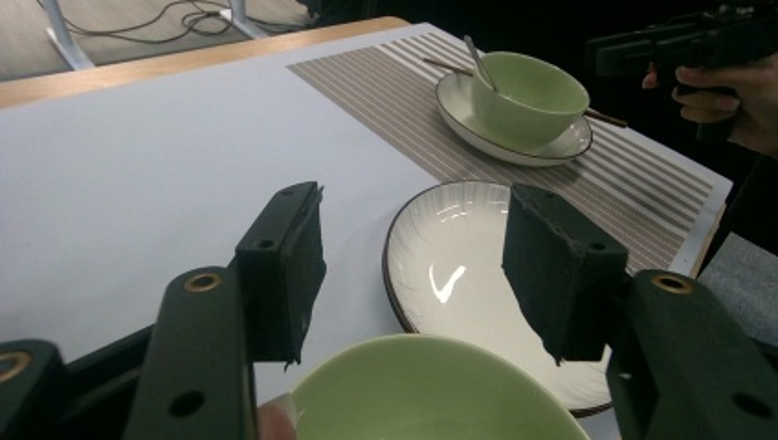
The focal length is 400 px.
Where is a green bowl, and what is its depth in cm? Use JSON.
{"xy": [411, 387], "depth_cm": 17.0}
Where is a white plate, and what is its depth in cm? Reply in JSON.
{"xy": [549, 154], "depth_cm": 41.3}
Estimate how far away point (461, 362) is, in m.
0.17
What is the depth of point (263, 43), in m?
0.56
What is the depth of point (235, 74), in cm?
44.7
